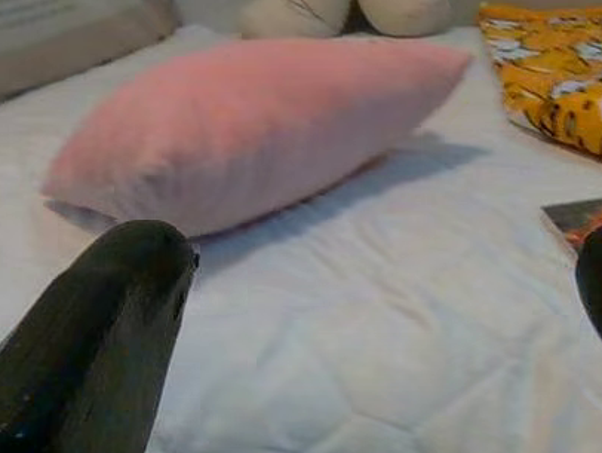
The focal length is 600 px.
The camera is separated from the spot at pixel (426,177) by 612 mm.
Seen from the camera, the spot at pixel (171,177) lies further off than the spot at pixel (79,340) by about 359 mm.
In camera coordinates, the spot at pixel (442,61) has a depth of 591 mm.
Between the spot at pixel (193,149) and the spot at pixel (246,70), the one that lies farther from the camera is the spot at pixel (246,70).
